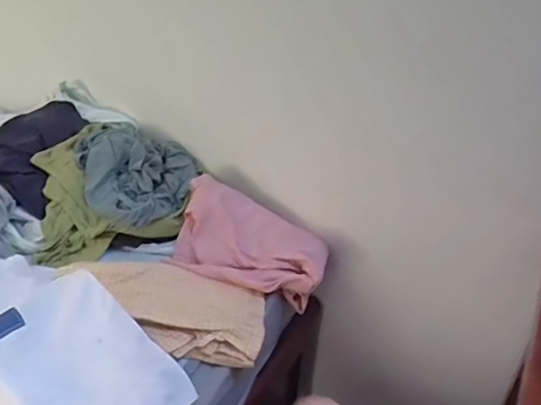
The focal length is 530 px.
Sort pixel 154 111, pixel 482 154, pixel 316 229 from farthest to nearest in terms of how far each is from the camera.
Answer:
pixel 154 111 → pixel 316 229 → pixel 482 154

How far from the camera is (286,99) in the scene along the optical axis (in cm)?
72.1

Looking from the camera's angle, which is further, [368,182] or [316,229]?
[316,229]

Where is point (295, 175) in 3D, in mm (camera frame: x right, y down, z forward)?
(43, -48, 927)

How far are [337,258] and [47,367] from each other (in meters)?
0.605

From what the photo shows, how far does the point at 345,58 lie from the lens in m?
0.567

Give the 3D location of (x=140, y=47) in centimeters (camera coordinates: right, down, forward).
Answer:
(-32.3, -38.3, 132.1)

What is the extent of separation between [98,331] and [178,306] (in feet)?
0.513

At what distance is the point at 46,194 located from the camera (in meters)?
0.940

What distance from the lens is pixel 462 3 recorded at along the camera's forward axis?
0.333 metres

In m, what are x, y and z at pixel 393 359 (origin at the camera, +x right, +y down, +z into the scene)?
(0.273, 0.347, 1.181)

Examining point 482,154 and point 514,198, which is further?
point 514,198

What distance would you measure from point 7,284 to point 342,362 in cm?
77.1

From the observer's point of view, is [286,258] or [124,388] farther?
[286,258]

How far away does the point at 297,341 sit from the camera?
42.65 inches

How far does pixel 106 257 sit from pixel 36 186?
0.617 feet

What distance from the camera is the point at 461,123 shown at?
0.531 metres

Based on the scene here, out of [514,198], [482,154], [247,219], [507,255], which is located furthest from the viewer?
[247,219]

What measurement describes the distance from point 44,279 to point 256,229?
342 mm

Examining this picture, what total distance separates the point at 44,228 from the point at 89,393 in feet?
1.270

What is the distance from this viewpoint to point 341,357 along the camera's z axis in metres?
1.244

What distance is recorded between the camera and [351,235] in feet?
3.257

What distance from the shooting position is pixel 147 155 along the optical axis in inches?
39.26
